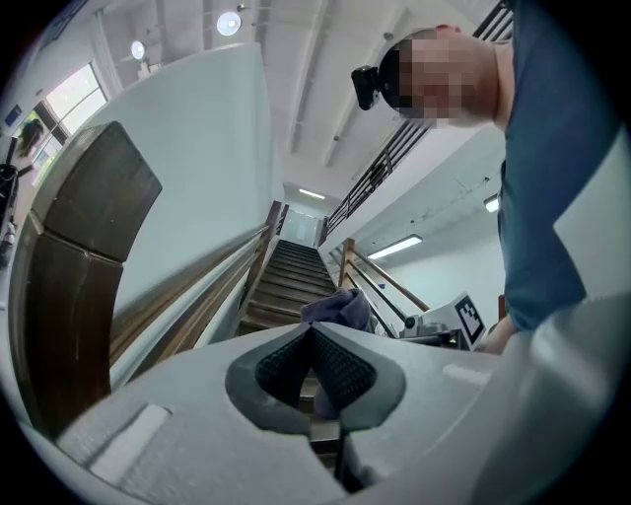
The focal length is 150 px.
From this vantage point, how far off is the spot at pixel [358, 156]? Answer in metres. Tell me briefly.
Maybe 4.77 metres.
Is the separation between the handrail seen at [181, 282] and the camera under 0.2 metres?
no
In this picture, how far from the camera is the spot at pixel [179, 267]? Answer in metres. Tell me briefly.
Somewhere near 0.46 metres.
